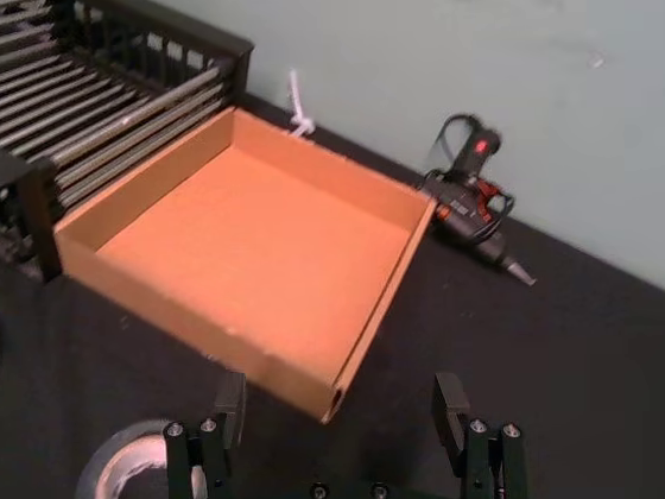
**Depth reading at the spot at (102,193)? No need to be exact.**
~12 inches.

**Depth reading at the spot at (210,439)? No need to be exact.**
~6 inches.

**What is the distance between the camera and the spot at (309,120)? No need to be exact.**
~19 inches.

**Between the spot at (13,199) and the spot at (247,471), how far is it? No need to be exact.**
~7 inches.

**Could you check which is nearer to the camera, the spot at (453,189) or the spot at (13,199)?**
The spot at (13,199).

